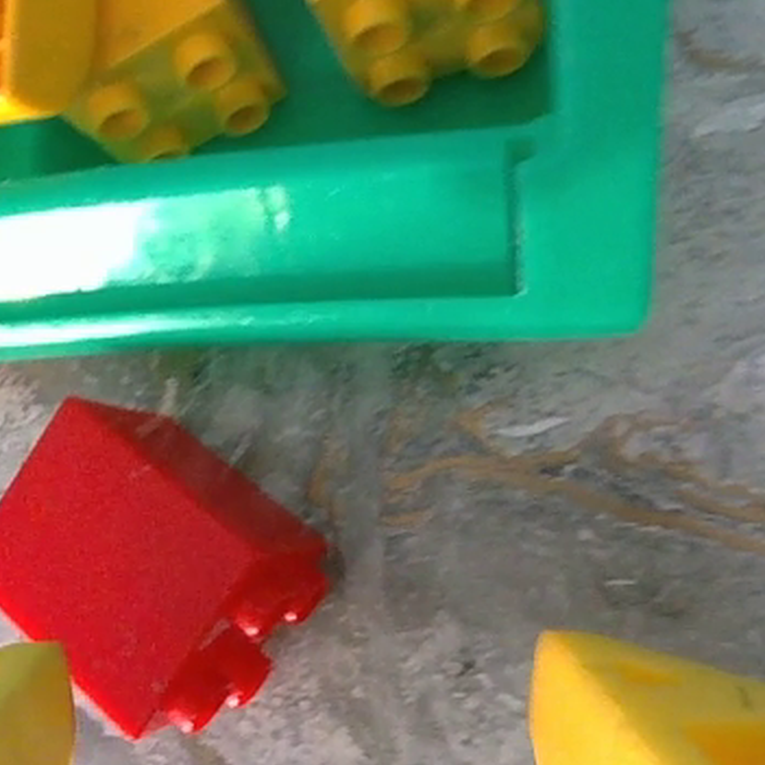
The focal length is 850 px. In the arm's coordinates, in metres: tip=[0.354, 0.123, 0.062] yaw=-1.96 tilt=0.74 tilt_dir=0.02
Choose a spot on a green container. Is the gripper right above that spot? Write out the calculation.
Green container: pixel (480, 212)
Spot straight below the gripper: (400, 639)
Gap right in the picture ≈ 0.023 m
Gap up in the picture ≈ 0.052 m
Picture right, in the arm's axes = (cos(yaw), sin(yaw)) = (cos(-1.96), sin(-1.96)) = (-0.379, -0.925)
Picture up, in the arm's axes = (-sin(yaw), cos(yaw)) = (0.925, -0.379)
Move = gap right * picture right + gap up * picture up = 0.023 * (-0.379, -0.925) + 0.052 * (0.925, -0.379) = (0.039, -0.041) m
Goal = tip + move = (0.354, 0.123) + (0.039, -0.041) = (0.393, 0.082) m
Length of the move = sqrt(0.039^2 + (-0.041)^2) = 0.057 m
Lined up (within 0.02 m)? 0.057 >= 0.02, so no
